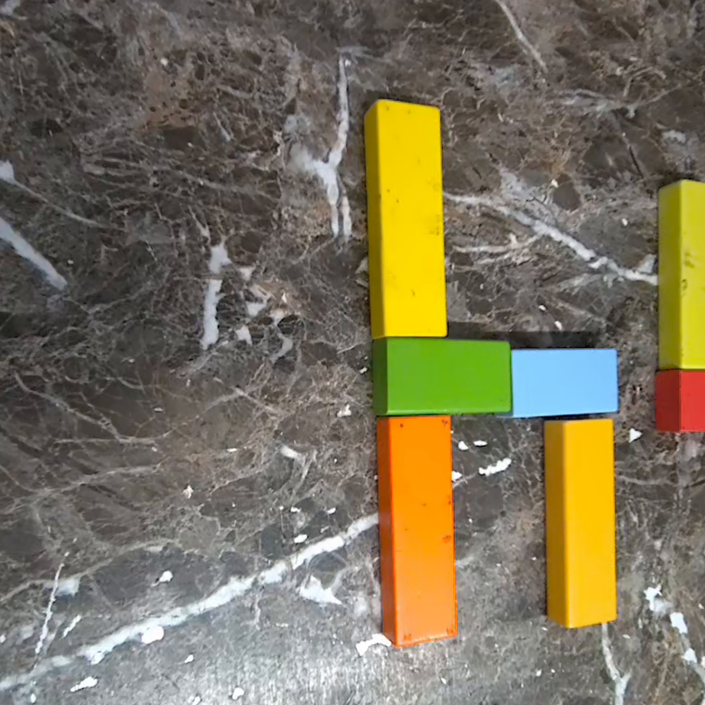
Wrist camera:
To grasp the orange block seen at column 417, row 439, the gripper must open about 32 mm.
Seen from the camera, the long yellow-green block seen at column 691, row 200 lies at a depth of 286 mm.
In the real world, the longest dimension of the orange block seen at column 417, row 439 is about 88 mm.
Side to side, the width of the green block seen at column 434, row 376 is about 30 mm.
